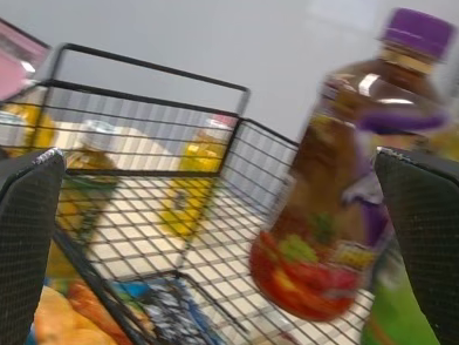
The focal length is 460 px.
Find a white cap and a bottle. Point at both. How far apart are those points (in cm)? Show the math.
White cap: at (97, 134), depth ≈ 38.4 cm
Bottle: at (310, 261), depth ≈ 21.2 cm
Difference in the image plane ≈ 14.3 cm
Depth difference = 38.4 - 21.2 = 17.2 cm
Straight-line distance = sqrt(difference in the image plane^2 + depth difference^2) = sqrt(14.3^2 + 17.2^2) = 22.4 cm
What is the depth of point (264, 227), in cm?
23.7
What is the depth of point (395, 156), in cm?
9.6
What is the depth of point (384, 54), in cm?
20.6
